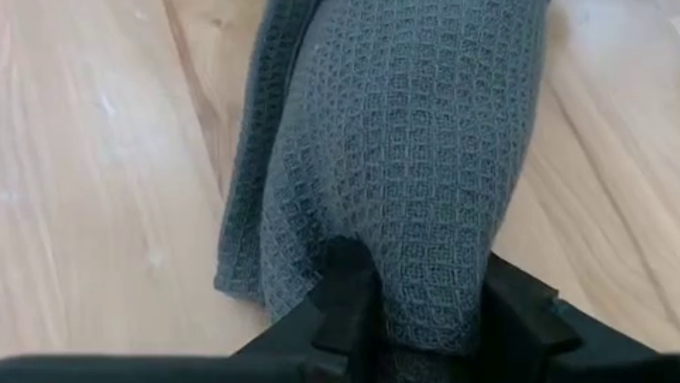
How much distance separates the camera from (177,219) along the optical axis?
126mm

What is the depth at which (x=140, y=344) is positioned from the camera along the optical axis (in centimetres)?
11.6

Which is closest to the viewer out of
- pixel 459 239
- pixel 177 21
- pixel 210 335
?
pixel 459 239

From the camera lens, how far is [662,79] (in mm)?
154

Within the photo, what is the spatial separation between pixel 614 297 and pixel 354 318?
10.0cm

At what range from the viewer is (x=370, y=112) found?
0.290 feet

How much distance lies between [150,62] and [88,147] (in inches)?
1.20

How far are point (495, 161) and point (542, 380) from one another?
0.040 metres

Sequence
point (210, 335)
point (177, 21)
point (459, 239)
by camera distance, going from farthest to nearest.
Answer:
1. point (177, 21)
2. point (210, 335)
3. point (459, 239)

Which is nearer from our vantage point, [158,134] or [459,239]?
[459,239]

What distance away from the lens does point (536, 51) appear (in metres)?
0.092

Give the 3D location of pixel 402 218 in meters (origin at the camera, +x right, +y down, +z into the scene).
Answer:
(0.012, 0.005, 0.083)

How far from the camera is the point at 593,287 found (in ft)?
0.422

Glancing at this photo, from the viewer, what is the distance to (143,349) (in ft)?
0.379

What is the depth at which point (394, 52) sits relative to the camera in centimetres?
8.9

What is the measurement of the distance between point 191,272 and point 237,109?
1.90 inches

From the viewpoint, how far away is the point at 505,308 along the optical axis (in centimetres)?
7.0

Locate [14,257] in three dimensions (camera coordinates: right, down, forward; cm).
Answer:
(-8.1, 1.7, 12.0)

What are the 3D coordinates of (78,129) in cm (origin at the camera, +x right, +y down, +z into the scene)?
(-7.2, -1.7, 13.1)

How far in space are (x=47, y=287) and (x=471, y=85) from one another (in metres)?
0.112

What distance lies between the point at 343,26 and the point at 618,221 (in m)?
0.105

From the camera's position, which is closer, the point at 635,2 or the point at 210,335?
the point at 210,335

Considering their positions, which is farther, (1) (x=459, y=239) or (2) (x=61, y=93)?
(2) (x=61, y=93)
